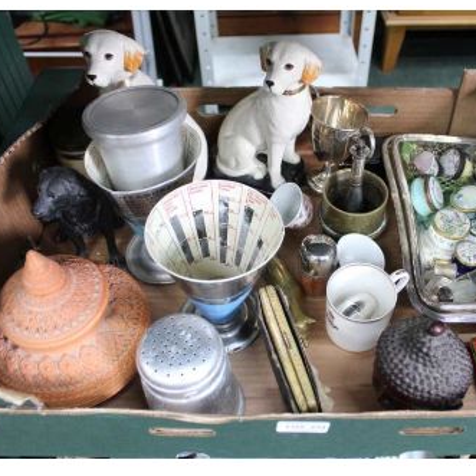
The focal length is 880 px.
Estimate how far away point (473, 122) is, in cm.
97.1
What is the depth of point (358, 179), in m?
0.881
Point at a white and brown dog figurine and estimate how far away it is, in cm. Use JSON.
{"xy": [269, 115], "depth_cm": 86.6}
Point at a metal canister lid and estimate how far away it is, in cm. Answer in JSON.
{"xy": [133, 112], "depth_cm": 76.8}
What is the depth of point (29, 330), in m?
0.703
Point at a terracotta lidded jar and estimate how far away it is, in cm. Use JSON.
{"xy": [66, 331], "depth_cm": 70.6}
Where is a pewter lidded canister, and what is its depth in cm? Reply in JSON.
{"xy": [187, 368], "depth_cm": 68.3}
